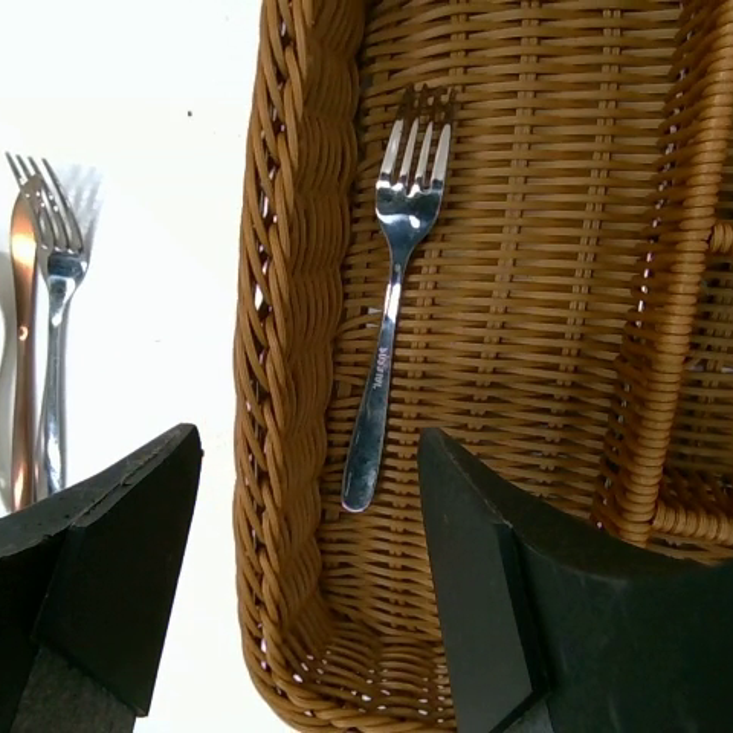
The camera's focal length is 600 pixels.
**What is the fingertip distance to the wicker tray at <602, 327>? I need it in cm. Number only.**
13.1

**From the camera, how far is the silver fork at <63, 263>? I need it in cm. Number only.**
27.4

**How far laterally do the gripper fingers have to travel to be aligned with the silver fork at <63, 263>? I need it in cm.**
11.7 left

